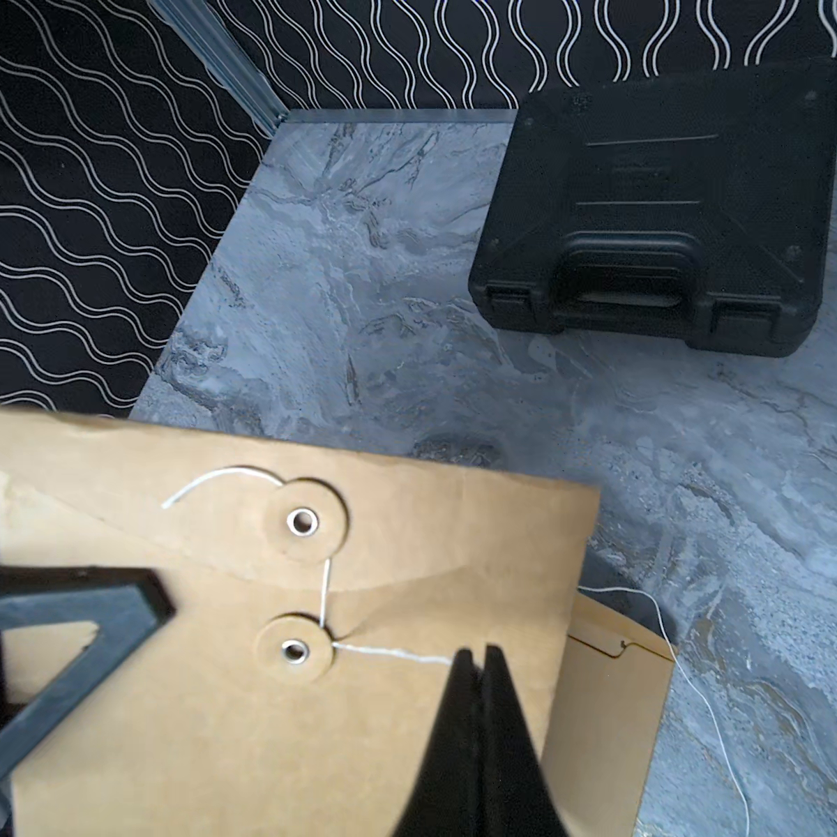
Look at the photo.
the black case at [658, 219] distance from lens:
0.325 metres
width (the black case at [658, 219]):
0.231 metres
